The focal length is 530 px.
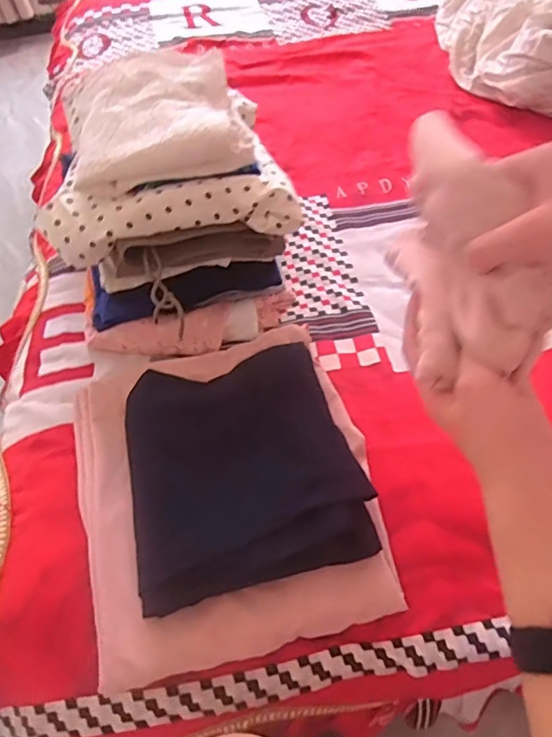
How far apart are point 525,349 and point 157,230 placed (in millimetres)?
433

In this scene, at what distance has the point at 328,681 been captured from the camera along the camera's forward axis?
0.50 m

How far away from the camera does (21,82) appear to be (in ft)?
7.45

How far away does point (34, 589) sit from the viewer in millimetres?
518

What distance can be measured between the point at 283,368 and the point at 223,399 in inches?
3.07

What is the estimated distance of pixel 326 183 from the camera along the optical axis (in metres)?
0.92

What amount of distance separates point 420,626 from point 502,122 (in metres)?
0.92

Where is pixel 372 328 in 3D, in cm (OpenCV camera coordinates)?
(13.2, -5.4, 71.9)

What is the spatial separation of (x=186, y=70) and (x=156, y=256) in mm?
252

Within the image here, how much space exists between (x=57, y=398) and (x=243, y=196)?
339 millimetres

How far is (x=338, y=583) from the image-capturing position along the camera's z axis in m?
0.50

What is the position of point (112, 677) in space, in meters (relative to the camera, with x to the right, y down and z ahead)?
(-0.135, 0.254, 0.433)

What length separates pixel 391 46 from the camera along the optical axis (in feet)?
4.10

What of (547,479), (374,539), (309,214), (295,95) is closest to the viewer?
(547,479)

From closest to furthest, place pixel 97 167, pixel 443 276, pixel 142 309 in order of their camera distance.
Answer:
pixel 443 276 < pixel 97 167 < pixel 142 309

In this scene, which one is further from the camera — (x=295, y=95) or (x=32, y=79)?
(x=32, y=79)

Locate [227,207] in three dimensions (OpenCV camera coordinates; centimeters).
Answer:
(-5.8, -19.0, 62.3)

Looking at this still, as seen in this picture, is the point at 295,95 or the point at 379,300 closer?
the point at 379,300

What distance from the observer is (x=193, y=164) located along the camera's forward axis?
61.3 centimetres

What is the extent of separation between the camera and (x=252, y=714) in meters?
0.49

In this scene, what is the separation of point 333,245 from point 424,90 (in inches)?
20.60

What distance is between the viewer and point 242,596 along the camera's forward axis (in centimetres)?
47.8

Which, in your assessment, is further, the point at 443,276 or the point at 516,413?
the point at 443,276
